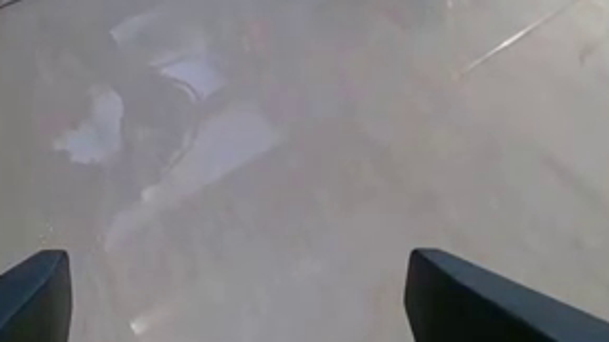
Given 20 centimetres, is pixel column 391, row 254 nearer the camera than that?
no
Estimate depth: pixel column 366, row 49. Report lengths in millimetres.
344 millimetres
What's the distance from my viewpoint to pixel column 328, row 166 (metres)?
0.297 metres
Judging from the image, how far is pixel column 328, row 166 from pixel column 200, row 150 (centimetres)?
6.1 centimetres
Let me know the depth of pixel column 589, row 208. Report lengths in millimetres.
267 millimetres
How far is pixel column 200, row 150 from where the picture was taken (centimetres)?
31.6 centimetres
